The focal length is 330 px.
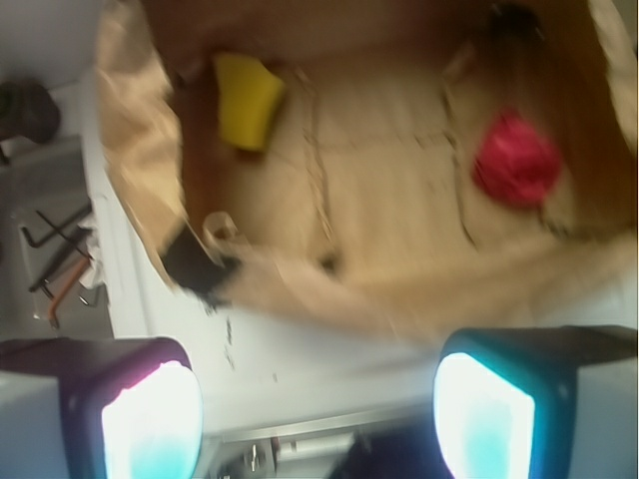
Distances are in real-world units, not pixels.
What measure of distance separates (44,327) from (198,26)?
1.162 feet

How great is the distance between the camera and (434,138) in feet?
0.813

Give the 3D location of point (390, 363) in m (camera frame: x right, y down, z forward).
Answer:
(0.063, 0.087, 0.236)

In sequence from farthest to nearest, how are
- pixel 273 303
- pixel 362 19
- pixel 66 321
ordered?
1. pixel 66 321
2. pixel 362 19
3. pixel 273 303

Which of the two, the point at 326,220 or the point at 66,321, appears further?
the point at 66,321

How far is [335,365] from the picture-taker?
239 millimetres

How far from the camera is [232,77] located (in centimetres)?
24.2

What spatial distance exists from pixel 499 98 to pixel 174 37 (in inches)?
9.08

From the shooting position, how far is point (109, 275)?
25.8 centimetres

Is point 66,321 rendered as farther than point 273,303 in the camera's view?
Yes

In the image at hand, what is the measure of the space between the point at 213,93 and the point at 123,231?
0.131 meters

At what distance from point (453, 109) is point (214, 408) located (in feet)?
0.946

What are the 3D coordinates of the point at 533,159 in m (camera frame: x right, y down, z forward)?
(0.146, -0.054, 0.200)

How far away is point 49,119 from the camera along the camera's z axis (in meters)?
0.298

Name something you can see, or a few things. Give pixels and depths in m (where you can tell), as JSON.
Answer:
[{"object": "box", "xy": [130, 151]}, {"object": "crumpled red paper ball", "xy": [514, 160], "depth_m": 0.203}, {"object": "sponge", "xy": [248, 99], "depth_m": 0.242}]

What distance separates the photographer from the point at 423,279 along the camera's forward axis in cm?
23.3

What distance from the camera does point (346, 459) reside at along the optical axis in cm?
23.3

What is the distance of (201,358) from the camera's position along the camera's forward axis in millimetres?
247
